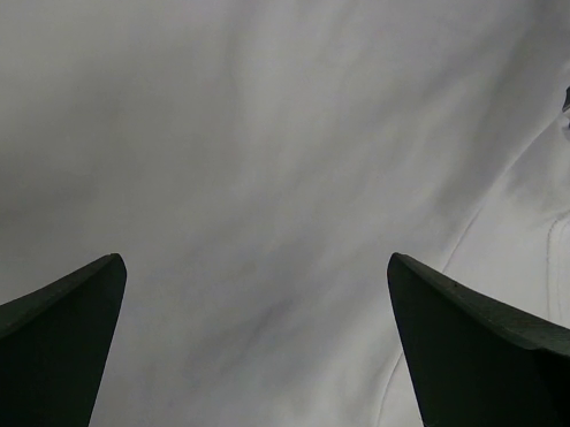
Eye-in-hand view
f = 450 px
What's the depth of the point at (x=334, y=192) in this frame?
20.4 cm

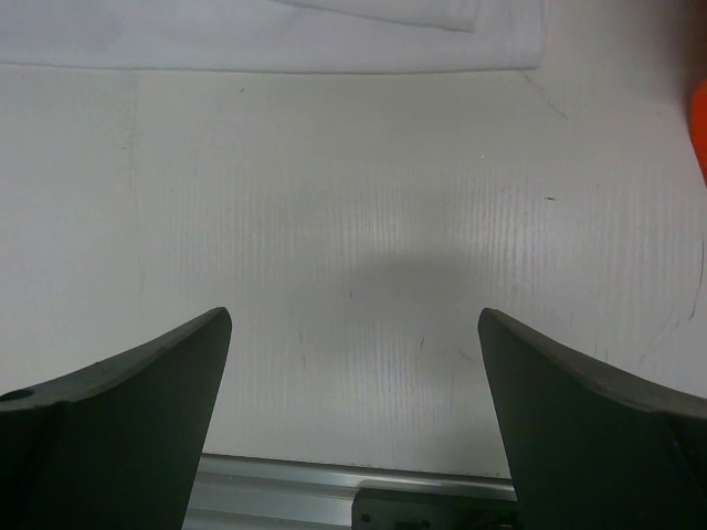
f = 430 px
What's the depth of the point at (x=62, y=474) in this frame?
6.6 cm

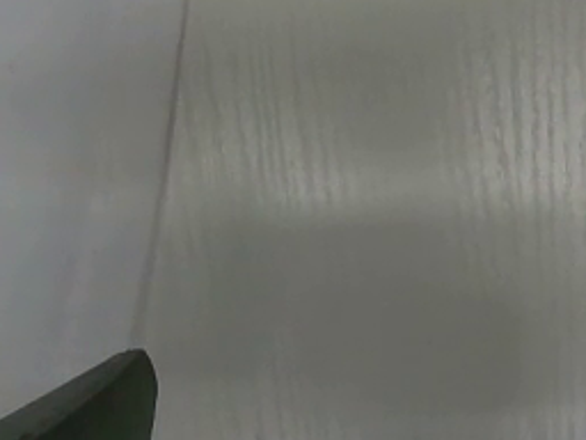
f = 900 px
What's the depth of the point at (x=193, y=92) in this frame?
19.8 cm

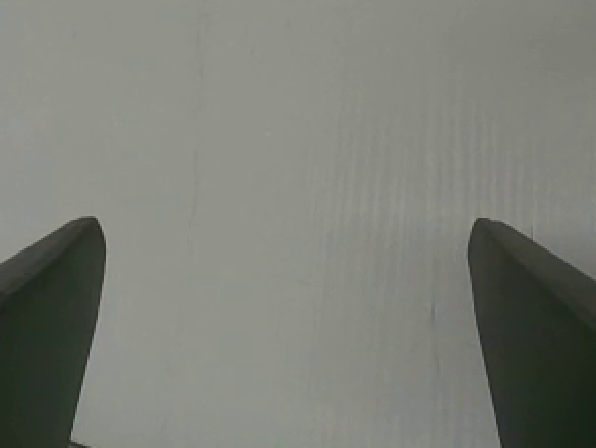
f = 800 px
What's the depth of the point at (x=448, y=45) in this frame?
29.6 cm

